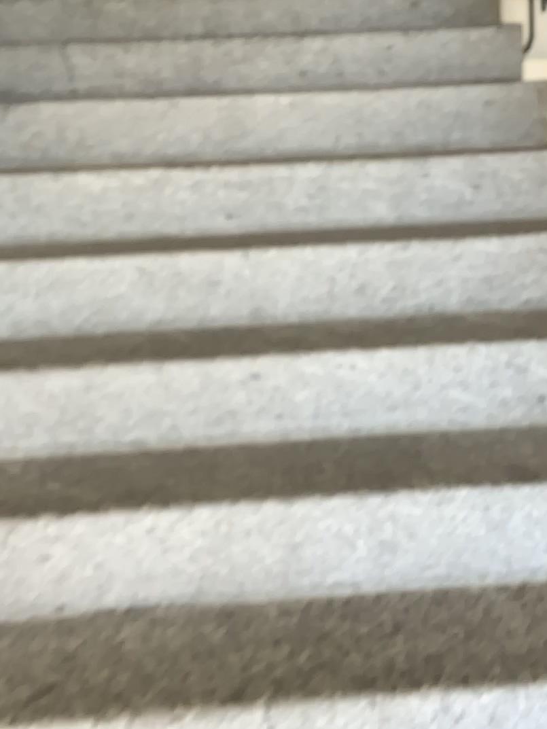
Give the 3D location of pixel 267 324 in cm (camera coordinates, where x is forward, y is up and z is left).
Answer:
(187, 7, 1)

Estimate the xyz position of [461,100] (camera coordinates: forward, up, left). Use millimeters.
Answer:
(2312, 569, -403)

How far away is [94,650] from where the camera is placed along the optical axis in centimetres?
158

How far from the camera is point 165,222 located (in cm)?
198

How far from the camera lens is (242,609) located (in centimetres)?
163

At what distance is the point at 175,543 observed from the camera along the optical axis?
1642 mm

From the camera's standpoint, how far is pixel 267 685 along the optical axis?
1.47 meters

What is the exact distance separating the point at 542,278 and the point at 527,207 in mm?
209

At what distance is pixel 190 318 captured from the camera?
159 cm

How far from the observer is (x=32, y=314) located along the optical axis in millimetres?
1523

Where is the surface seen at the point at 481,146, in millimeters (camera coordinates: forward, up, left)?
(2219, 451, -429)

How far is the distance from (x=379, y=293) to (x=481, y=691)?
709 millimetres

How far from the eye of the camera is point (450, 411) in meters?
1.95

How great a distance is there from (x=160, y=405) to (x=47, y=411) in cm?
19

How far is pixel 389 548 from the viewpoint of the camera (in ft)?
5.38
